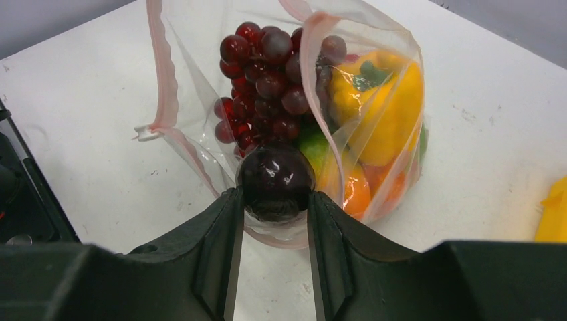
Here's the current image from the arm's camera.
Operator: The arm sets a ruler down so it separates the dark purple eggplant from the yellow bell pepper seen at (384, 100). Which side of the ruler is the dark purple eggplant on in the image, right or left?
A. right B. left
Robot: B
Operator: Copying the photo's arrangement of the yellow bell pepper seen at (384, 100) and the dark purple eggplant onto a shelf, which side would the yellow bell pepper seen at (384, 100) occupy, left or right?
A. left B. right
Robot: B
Operator: Sorting the dark purple eggplant and the yellow bell pepper seen at (384, 100) by pixel row counted from the top, largest first, which ends up first in the list: the yellow bell pepper seen at (384, 100) or the dark purple eggplant?
A. the dark purple eggplant B. the yellow bell pepper
Robot: A
Operator: After turning the picture upside down, would the yellow bell pepper seen at (384, 100) end up nearer the bottom edge than the dark purple eggplant?
A. no B. yes
Robot: B
Operator: Would it be incorrect to say the dark purple eggplant sits farther from the lens than the yellow bell pepper seen at (384, 100)?
A. yes B. no
Robot: A
